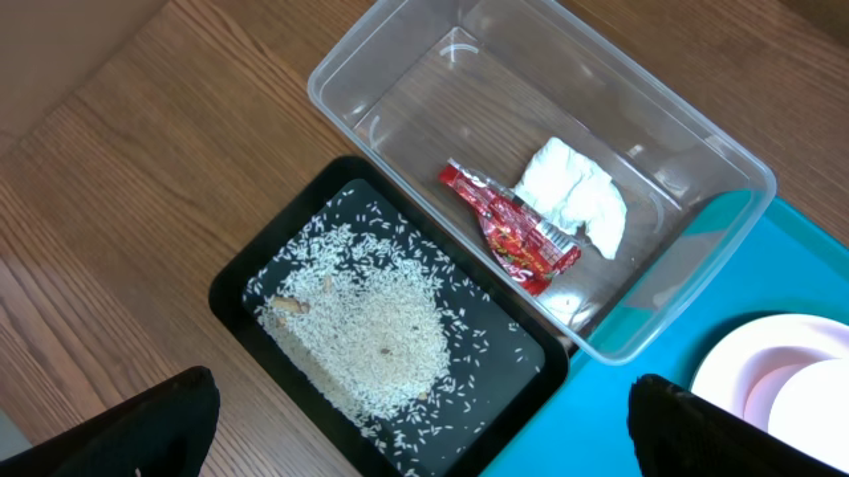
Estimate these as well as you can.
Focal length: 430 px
Swinging the camera right or left would put the white napkin at (564, 187) closer to the centre of view. Which is it?
Answer: Right
If the two vertical halves of the frame changed places, would the white napkin at (564, 187) be found to the right of the centre line?
Answer: No
